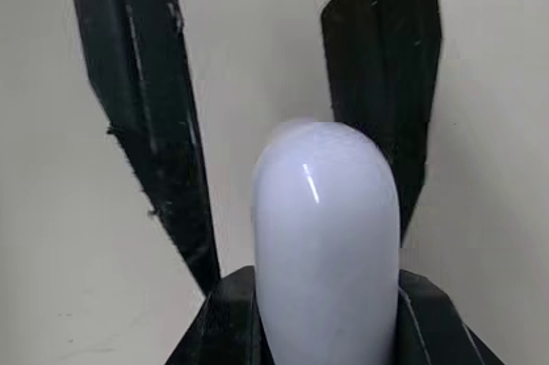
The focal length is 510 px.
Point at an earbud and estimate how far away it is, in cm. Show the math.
Position in the image: (326, 214)
Opposite edges: (256, 289), (397, 289)
Size in the image = 397 - 256 = 141 px
Physical size ≈ 1.9 cm
Depth = focal length × physical size / size in the image = 510 × 1.9 / 141 = 6.9 cm
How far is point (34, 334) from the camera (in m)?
0.194
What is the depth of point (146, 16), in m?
0.080
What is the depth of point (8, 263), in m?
0.206
